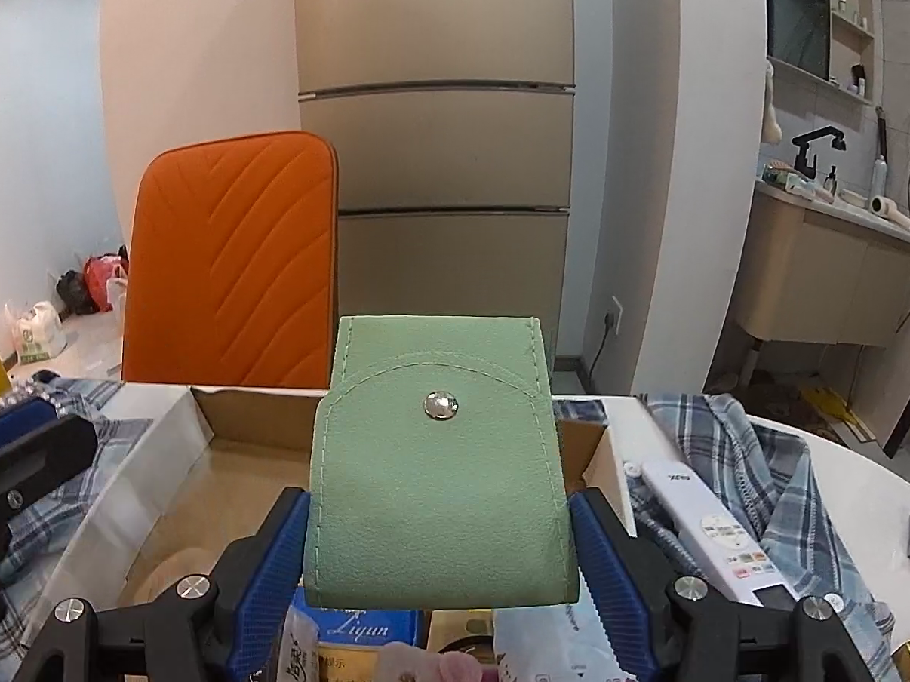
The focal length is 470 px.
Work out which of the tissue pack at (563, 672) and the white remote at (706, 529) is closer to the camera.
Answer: The tissue pack
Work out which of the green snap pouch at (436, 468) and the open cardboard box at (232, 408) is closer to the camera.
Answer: The green snap pouch
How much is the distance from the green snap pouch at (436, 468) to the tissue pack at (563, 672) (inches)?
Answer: Approximately 2.9 inches
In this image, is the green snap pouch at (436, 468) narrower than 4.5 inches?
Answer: Yes
